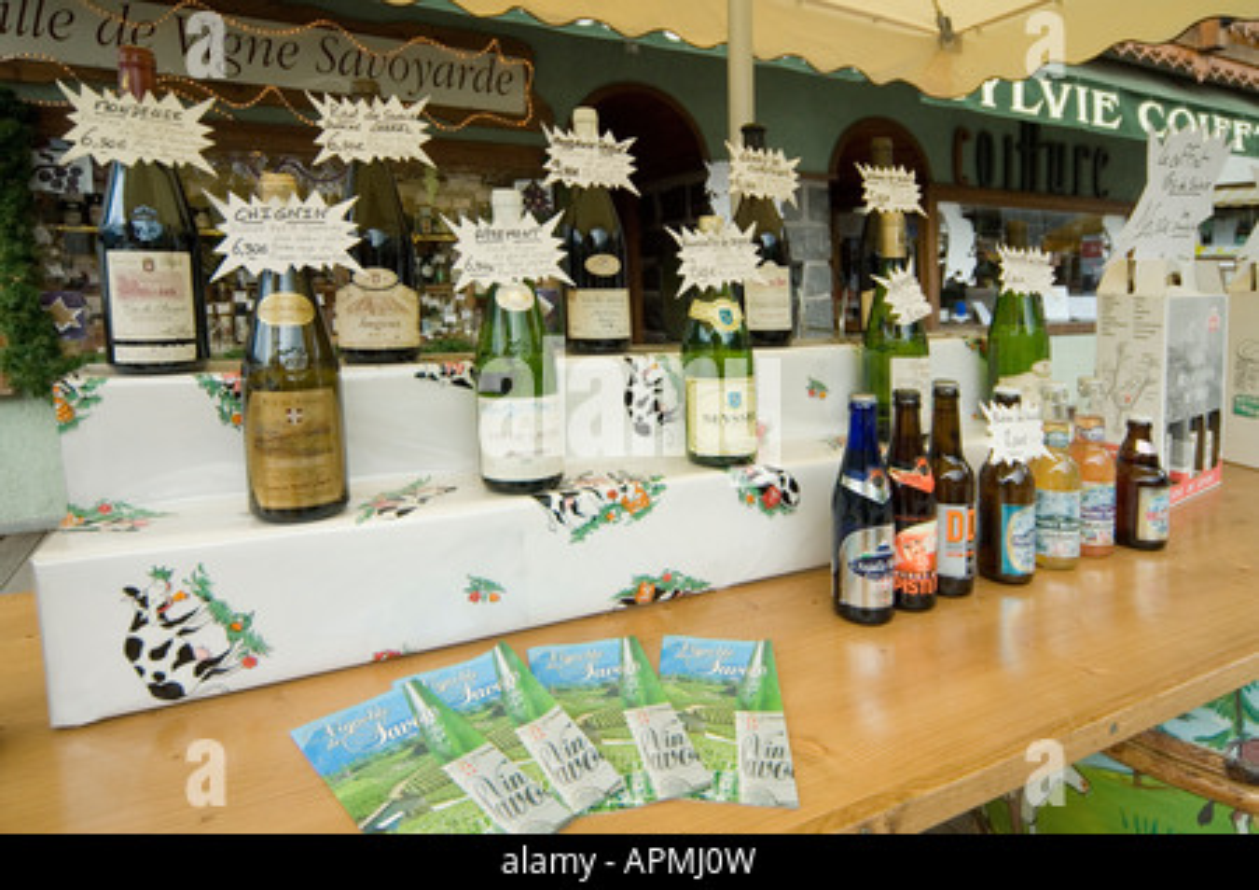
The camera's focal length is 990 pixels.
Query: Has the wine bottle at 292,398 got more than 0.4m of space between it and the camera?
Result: Yes
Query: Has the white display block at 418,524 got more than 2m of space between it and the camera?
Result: No
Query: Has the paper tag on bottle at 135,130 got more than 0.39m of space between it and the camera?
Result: Yes
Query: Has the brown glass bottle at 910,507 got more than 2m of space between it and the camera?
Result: No
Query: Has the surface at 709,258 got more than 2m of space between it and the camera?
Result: No
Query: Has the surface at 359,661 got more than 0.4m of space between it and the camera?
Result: Yes
